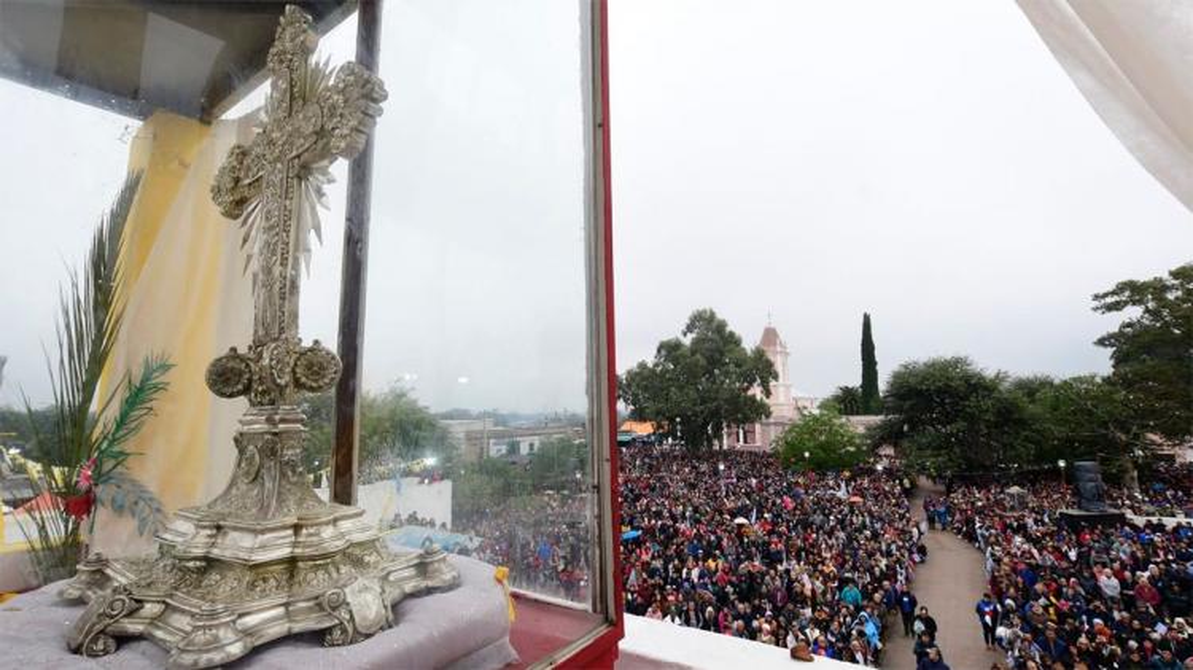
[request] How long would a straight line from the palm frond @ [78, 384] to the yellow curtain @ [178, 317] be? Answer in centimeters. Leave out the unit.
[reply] 29.6
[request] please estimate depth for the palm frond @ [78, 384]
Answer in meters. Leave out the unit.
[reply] 1.297
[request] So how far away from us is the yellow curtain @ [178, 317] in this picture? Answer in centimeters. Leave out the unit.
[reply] 155.4
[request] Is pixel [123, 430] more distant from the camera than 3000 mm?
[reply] No.
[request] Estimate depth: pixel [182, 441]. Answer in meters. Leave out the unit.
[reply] 1.552
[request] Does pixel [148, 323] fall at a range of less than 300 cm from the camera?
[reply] Yes.
